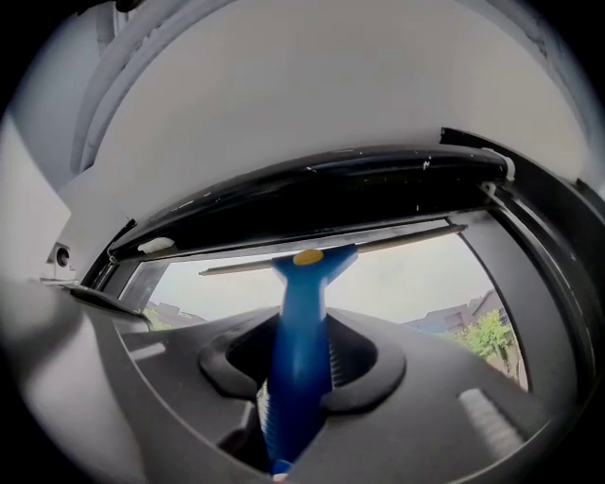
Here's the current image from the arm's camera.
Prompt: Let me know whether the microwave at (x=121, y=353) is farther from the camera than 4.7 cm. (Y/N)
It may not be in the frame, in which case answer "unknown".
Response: unknown

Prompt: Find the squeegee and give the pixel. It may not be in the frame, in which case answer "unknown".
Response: (x=302, y=322)

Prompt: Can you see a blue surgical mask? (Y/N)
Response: N

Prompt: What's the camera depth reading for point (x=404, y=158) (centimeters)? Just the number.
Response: 8.1

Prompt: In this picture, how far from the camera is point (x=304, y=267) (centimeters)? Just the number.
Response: 10.9

